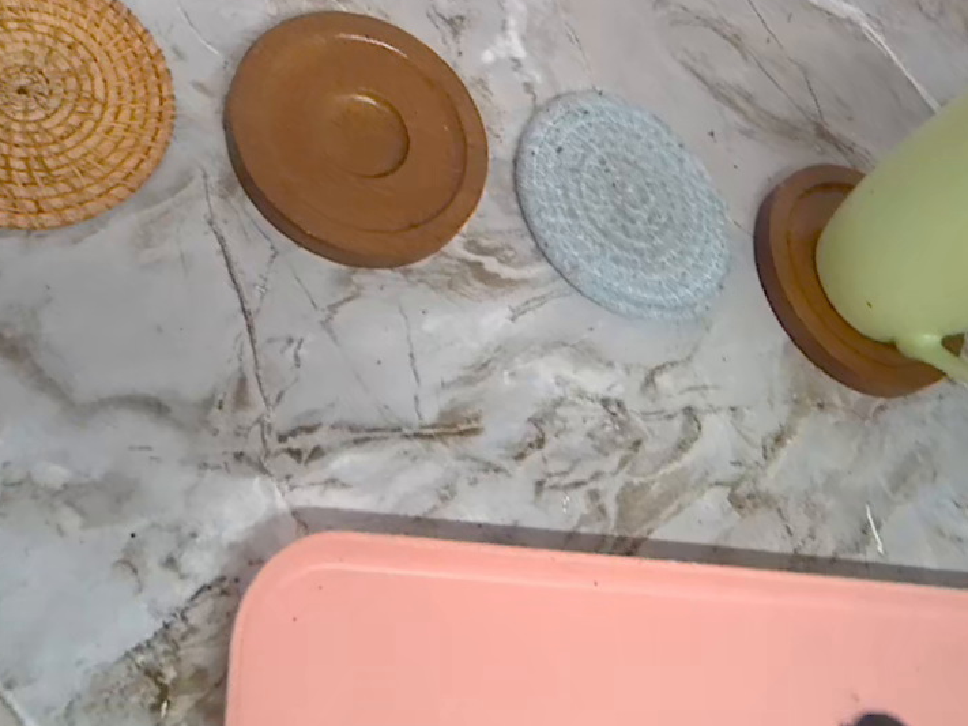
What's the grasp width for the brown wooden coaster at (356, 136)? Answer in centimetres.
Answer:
10.7 centimetres
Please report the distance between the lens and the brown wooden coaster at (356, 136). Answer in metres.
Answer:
0.374 metres
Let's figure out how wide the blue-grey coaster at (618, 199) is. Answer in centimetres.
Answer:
10.8 centimetres
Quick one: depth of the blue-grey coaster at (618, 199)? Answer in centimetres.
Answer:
40.7 centimetres
